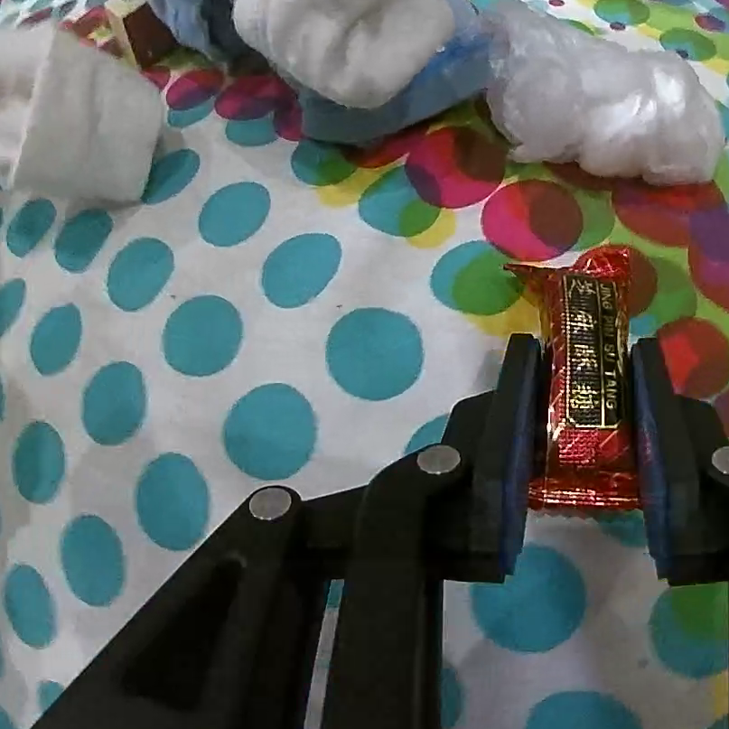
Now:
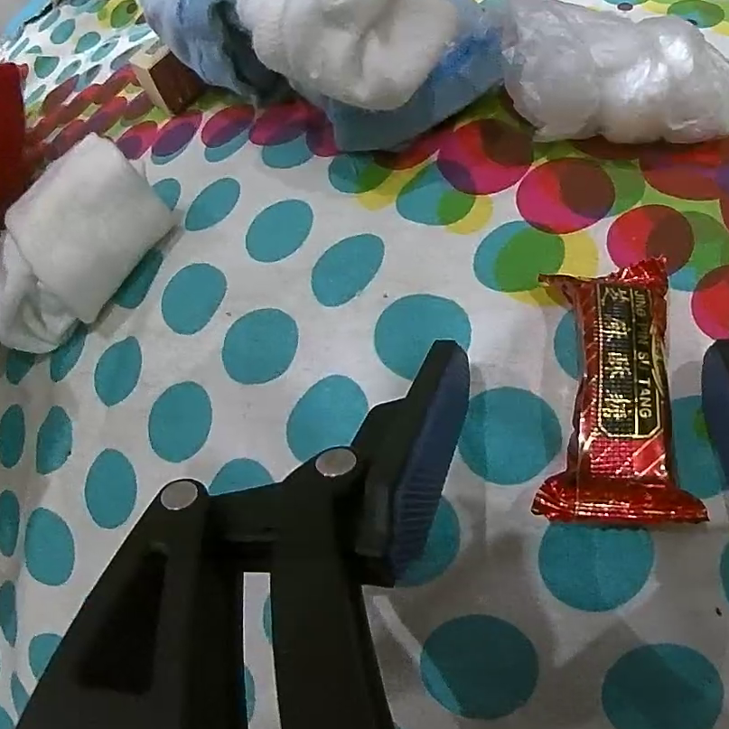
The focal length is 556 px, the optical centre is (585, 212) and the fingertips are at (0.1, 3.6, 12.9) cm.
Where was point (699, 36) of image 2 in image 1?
[692, 75]
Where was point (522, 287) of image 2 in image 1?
[479, 311]
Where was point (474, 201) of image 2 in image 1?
[438, 214]
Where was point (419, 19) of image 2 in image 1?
[412, 17]
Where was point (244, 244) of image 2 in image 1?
[197, 223]
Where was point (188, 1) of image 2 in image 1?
out of view
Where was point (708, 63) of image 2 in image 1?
[699, 108]
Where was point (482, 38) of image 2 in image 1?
[470, 42]
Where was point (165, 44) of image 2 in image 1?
out of view
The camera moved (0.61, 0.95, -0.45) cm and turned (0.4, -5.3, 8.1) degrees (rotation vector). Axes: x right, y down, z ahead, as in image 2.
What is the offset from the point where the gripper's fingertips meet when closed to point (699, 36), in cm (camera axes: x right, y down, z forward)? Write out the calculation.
Match in image 1: (692, 75)
Lens distortion: too large to triangulate
Depth ~ 15.2 cm
Right of the camera ~ 3.3 cm
Down from the camera ~ -5.1 cm
Offset = (right, down, depth) - fingertips = (3.3, -5.1, 15.2) - (0.1, 3.6, 12.9) = (3.2, -8.7, 2.3) cm
Would the fingertips close on that exact spot? no
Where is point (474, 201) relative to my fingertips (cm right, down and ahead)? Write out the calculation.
Match in image 1: (438, 214)
Lens distortion: small
Without the rotation = (438, 214) rotated by (-0.4, 5.3, -8.1) degrees = (494, 234)
Parallax in y = 234 - 201 = 33 px
Pixels from centre = 234 - 212 = 22 px
Depth = (focal length * move down - pixels from centre * move ahead) / parallax = (556 * 0.95 - 22 * (-0.45)) / 33 = (528.2 - (-9.9)) / 33 = 538.1 / 33 = 16.3 cm
Right of the camera = (x - centre x) * depth / focal length = (474 - 585) * 16.3 / 556 = -3.3 cm
Down from the camera = (y - centre y) * depth / focal length = (201 - 212) * 16.3 / 556 = -0.3 cm
Offset = (right, down, depth) - fingertips = (-3.3, -0.3, 16.3) - (0.1, 3.6, 12.9) = (-3.4, -3.9, 3.4) cm
Would the fingertips close on that exact spot? no
